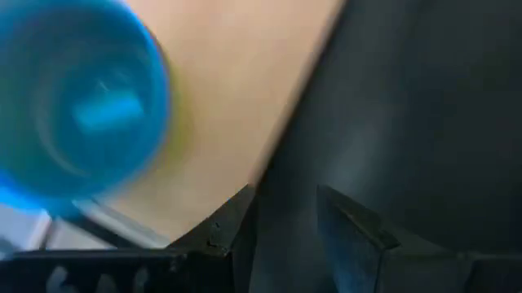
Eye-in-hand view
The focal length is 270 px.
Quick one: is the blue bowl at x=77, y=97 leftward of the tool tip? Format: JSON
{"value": true}

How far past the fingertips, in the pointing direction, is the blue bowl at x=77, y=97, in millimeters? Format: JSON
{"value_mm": 83}

